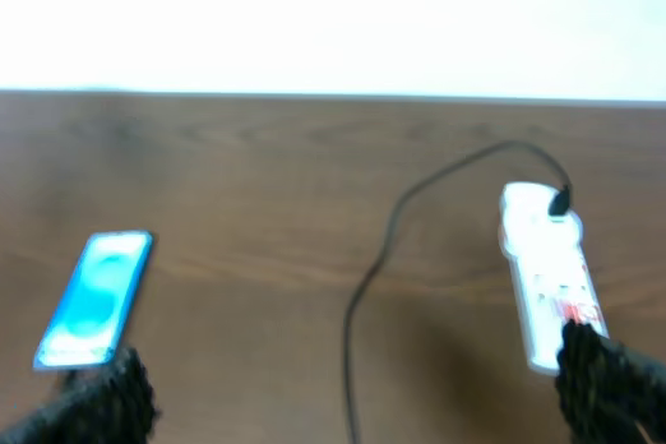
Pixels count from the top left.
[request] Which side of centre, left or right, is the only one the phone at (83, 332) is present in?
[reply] left
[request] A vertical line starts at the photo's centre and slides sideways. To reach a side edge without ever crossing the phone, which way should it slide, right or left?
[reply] right
